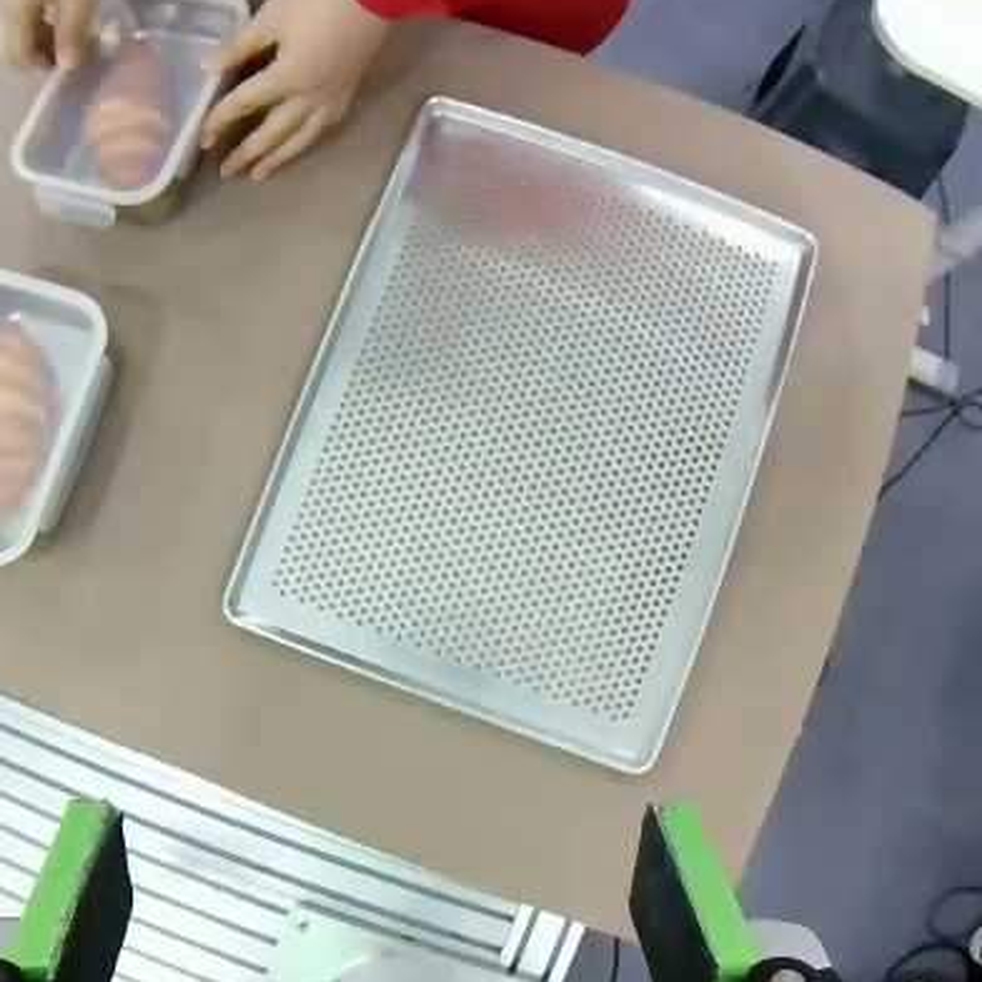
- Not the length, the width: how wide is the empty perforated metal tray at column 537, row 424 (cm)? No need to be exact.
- ~31 cm
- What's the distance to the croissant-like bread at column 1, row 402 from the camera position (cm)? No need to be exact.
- ~58 cm
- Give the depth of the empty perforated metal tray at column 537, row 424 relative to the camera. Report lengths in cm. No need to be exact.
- ~60 cm
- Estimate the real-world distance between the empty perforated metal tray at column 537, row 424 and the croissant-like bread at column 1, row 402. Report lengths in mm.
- ~369 mm
